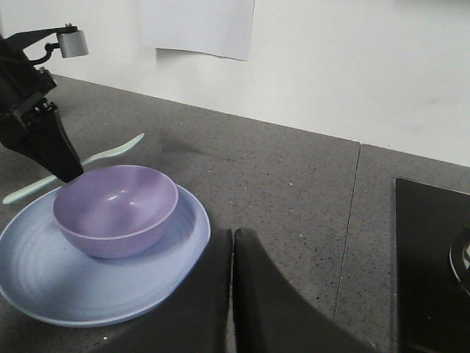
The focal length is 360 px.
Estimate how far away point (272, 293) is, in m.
0.08
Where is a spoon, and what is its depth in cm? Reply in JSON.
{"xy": [20, 194], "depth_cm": 41.7}
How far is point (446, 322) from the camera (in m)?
0.36
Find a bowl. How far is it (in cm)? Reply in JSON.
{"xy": [113, 211], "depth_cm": 45.2}
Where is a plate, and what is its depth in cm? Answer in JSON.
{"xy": [61, 286], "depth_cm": 35.9}
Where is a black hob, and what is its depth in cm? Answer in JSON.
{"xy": [433, 215], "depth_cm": 49.7}
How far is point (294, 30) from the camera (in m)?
0.62
